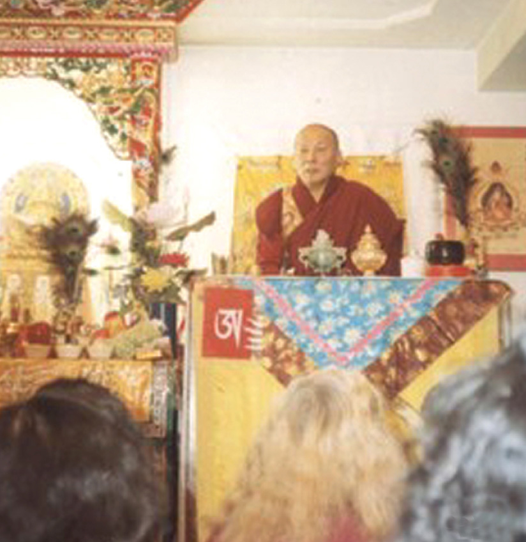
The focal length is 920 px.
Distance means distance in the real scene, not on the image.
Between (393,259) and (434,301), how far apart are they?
3.51ft

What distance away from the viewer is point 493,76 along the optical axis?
4.97m

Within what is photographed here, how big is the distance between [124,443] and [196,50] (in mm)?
4338

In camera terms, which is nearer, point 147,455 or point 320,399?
point 147,455

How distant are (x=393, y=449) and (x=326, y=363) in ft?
1.45

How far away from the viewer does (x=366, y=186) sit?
199 inches

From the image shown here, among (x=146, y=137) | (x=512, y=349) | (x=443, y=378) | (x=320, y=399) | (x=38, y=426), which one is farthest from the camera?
(x=146, y=137)

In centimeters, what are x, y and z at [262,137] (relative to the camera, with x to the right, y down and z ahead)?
(0, -74, 512)

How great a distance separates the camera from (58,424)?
106cm

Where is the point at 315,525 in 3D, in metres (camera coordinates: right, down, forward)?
(0.18, 0.87, 3.16)

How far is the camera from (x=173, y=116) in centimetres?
513

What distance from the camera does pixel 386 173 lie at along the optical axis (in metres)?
5.09

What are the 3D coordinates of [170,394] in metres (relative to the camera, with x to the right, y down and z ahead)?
(-0.39, 0.52, 3.91)

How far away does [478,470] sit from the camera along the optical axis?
0.58 metres

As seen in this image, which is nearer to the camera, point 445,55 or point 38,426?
point 38,426

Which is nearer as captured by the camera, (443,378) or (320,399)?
(443,378)

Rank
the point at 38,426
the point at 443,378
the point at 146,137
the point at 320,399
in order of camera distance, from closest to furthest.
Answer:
the point at 443,378
the point at 38,426
the point at 320,399
the point at 146,137

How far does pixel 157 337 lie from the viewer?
4.01 m

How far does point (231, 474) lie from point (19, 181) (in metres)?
2.19

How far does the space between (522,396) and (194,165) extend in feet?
15.1

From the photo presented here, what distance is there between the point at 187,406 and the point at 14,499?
8.91ft

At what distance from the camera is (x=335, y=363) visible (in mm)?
3734

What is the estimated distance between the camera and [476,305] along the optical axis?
3.78 metres
